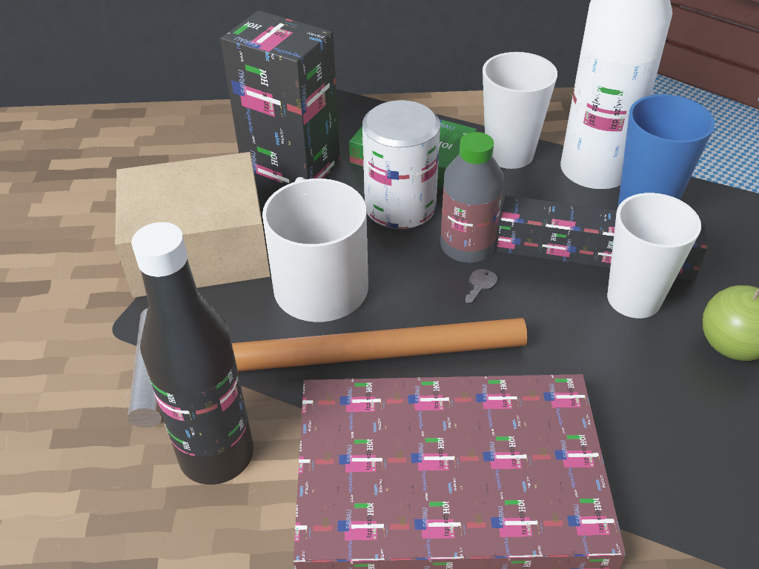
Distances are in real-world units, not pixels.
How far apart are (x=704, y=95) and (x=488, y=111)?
56.10 inches

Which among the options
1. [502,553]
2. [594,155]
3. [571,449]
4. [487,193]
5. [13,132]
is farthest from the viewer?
[13,132]

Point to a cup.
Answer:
(660, 155)

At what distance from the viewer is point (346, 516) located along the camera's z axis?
59.3 cm

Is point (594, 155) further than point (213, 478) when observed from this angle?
Yes

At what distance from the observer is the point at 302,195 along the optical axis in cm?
75.7

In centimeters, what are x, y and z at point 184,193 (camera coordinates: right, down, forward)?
(-18.2, -8.5, 77.6)

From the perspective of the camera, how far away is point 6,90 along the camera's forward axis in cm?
118.0

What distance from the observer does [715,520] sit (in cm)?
61.5

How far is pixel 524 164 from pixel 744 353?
0.324 meters

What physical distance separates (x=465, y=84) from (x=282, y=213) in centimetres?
55.0

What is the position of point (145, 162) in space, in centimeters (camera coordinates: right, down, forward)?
(-26.1, -13.6, 92.4)

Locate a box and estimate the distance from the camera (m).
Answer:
(201,215), 0.754 m

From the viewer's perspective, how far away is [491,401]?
0.661m

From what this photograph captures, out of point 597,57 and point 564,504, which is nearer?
point 564,504

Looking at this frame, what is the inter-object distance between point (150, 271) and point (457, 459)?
0.273m

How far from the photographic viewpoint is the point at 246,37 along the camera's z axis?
31.54 inches

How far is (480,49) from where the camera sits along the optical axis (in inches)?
46.02

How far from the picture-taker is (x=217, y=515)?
0.623m
